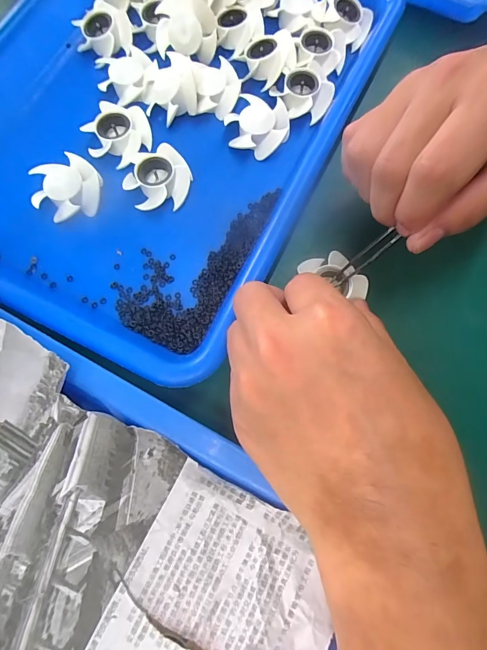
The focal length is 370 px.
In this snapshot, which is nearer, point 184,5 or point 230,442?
point 230,442

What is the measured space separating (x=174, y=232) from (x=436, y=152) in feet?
0.522

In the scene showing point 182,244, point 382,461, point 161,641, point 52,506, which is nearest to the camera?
point 382,461

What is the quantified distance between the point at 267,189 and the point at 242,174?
0.069ft

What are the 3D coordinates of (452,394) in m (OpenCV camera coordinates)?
(0.128, 0.042, 0.227)

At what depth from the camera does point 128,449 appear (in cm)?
19.6

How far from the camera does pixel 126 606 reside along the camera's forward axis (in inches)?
6.91

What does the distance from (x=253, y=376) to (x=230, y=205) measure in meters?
0.144

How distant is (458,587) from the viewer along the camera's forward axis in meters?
0.119

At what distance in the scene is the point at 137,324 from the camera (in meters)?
0.232

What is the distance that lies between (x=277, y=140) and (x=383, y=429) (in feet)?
0.669

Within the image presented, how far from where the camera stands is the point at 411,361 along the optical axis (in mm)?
231

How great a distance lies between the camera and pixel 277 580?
0.179m

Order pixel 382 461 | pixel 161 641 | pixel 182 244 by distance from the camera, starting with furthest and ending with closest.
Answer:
pixel 182 244, pixel 161 641, pixel 382 461

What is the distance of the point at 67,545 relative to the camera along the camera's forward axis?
18.4 centimetres

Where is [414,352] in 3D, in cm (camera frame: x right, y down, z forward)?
(10.7, 1.7, 23.1)

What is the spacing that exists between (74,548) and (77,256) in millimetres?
167

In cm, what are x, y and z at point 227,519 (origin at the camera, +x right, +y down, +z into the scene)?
(-0.8, 9.6, 18.7)

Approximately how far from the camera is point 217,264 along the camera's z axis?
24.0 centimetres

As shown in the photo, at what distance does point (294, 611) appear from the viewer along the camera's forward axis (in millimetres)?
175

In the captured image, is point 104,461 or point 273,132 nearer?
point 104,461

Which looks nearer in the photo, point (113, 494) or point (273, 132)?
point (113, 494)

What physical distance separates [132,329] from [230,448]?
0.315 ft
